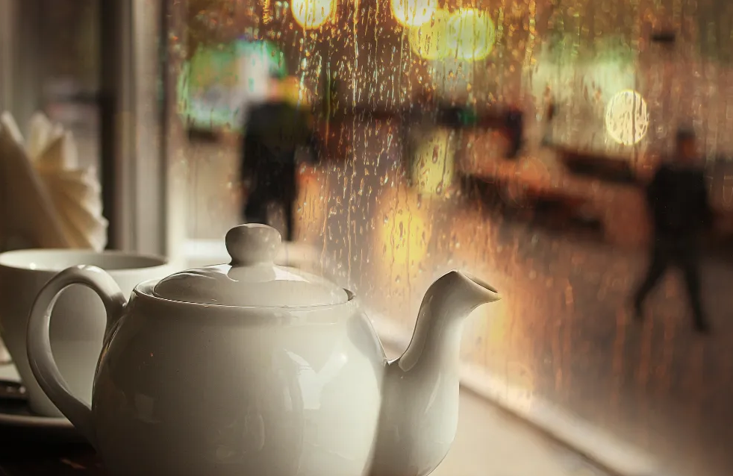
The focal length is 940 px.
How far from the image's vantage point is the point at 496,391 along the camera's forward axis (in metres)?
0.63

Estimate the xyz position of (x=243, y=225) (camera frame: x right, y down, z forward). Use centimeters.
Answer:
(-7, -1, 51)

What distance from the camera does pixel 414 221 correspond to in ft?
2.32

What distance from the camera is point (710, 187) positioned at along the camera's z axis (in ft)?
1.45

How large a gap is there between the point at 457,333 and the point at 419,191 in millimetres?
217

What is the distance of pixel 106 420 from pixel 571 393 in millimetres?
262

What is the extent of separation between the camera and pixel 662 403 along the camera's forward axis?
1.54 feet

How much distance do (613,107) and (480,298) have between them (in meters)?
0.13

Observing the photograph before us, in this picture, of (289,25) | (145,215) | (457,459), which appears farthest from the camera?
(145,215)

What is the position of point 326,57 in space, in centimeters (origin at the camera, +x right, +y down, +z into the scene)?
(-3, -16, 82)

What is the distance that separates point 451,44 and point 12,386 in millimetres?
434

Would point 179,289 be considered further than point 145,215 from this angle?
No

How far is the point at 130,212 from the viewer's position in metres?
1.48

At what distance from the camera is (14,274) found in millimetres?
676

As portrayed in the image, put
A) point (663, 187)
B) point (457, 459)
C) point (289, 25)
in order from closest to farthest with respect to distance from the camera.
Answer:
point (663, 187), point (457, 459), point (289, 25)

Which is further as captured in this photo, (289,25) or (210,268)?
(289,25)

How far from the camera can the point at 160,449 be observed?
0.47 metres

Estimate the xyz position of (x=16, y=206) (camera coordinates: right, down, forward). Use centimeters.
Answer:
(-36, -3, 99)

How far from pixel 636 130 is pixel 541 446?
0.21m

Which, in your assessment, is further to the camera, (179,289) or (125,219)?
(125,219)

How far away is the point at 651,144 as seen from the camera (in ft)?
1.60

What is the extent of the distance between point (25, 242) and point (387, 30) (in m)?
0.49

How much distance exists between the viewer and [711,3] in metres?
0.43
